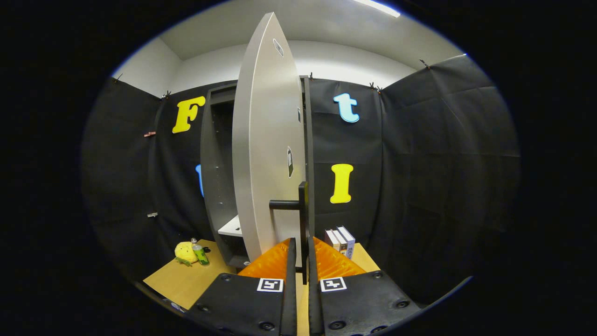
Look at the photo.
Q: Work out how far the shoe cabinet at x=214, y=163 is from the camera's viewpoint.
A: About 19.7 inches.
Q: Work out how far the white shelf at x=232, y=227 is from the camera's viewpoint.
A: About 20.2 inches.
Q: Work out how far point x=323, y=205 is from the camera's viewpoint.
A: About 38.4 inches.
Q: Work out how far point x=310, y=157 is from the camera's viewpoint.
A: About 16.8 inches.
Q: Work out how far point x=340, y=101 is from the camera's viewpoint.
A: About 35.6 inches.
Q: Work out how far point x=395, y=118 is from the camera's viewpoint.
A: About 32.2 inches.
